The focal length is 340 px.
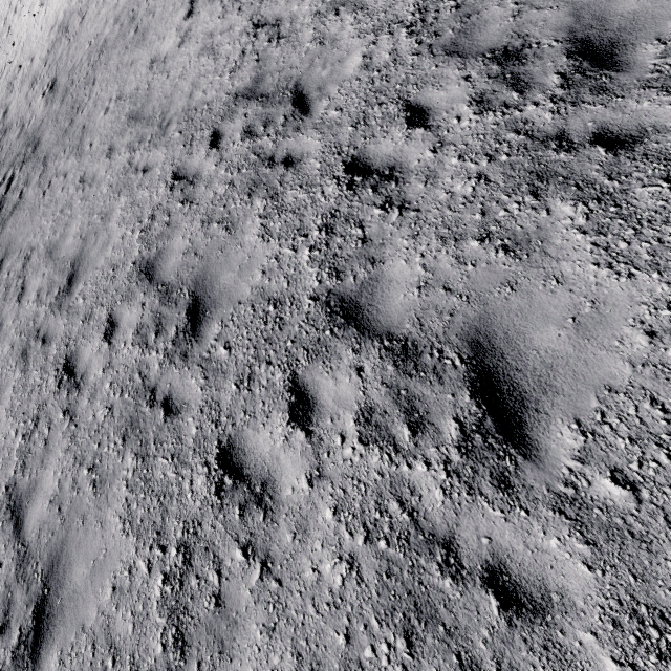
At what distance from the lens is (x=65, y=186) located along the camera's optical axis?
30.0ft

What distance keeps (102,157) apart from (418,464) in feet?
34.9

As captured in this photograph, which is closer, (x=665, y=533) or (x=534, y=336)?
(x=665, y=533)

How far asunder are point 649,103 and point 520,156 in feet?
3.81

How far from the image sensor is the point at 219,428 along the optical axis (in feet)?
13.1

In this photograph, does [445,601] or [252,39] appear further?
[252,39]

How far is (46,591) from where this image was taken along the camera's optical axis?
414 centimetres

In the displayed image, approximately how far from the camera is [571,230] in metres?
3.14

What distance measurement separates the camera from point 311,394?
12.0 ft

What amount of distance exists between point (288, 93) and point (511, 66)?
3.75 metres

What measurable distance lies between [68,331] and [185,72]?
6974 mm

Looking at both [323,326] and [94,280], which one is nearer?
[323,326]

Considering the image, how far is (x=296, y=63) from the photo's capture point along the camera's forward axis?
6387 mm

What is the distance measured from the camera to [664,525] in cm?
220

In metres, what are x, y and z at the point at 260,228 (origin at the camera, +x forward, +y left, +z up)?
(5.08, 1.13, 1.63)

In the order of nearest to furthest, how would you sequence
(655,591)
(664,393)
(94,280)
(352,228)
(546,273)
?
(655,591) < (664,393) < (546,273) < (352,228) < (94,280)

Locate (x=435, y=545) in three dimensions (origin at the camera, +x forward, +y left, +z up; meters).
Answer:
(2.68, -0.80, -1.68)

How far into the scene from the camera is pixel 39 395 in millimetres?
5898

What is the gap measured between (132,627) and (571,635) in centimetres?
405

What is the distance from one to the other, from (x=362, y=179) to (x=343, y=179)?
0.31m

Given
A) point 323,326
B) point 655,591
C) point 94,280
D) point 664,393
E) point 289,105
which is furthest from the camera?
point 94,280

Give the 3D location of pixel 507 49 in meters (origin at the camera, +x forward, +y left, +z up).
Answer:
(4.29, -2.21, 3.66)

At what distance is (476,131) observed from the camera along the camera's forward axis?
159 inches
